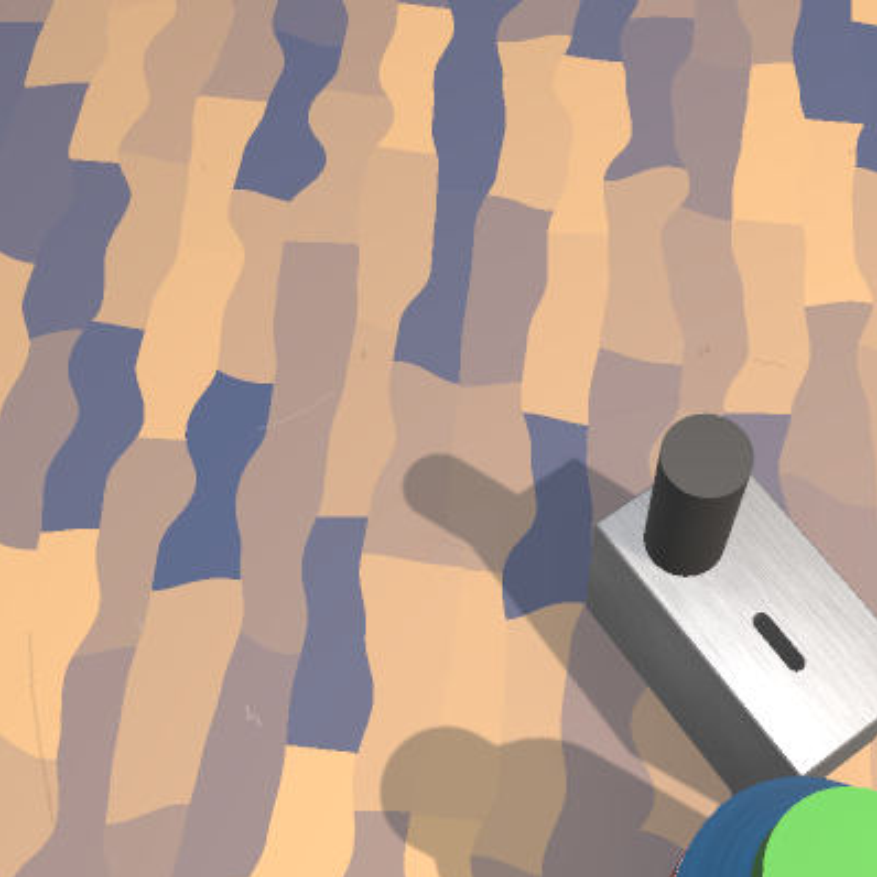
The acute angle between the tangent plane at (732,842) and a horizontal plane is 64 degrees.
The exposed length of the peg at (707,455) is 4.4 centimetres.
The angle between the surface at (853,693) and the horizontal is 0 degrees.
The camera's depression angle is 63 degrees.
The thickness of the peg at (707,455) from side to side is 1.9 centimetres.
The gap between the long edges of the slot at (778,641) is 0.4 centimetres.
